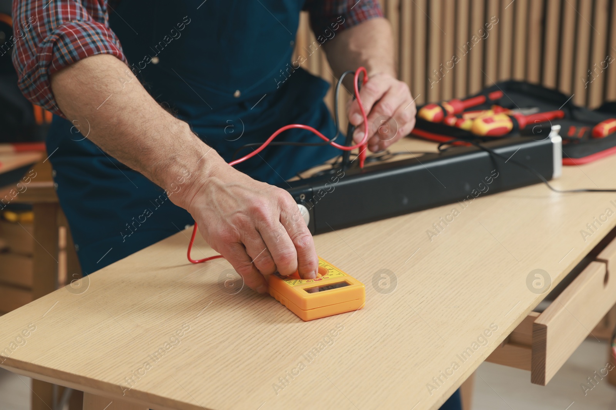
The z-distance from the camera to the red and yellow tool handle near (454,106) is 59 inches.
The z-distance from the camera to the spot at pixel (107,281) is 36 inches.
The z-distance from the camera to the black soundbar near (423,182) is 42 inches.
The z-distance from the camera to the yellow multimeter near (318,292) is 33 inches.
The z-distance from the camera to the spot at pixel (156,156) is 37 inches.
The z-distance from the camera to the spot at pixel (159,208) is 45 inches.
